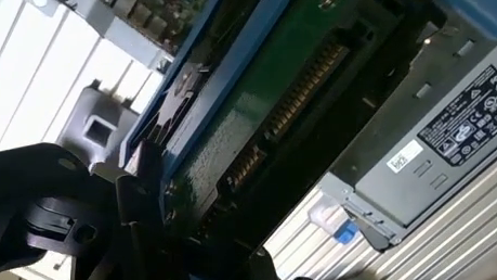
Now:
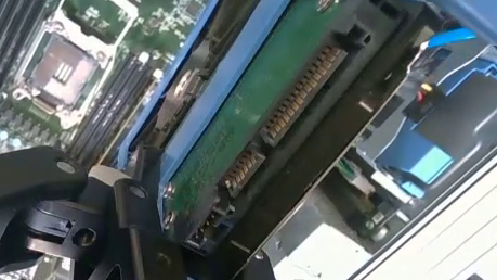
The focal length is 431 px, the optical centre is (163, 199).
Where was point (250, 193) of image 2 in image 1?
moved
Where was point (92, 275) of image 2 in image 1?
on the gripper
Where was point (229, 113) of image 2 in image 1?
moved
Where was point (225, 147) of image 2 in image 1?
moved
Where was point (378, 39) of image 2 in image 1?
moved
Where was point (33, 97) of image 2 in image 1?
out of view
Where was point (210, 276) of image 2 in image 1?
moved
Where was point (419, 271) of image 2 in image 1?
out of view
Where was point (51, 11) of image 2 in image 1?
out of view
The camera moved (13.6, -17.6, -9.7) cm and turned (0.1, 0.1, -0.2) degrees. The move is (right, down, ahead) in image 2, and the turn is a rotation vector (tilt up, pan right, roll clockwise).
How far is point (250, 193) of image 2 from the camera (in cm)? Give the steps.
Match in image 1: it moved, so can't triangulate
Estimated depth ≈ 10.7 cm
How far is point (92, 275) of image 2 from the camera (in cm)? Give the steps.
Match in image 1: it moves with the camera, so can't triangulate
Estimated depth ≈ 10.5 cm
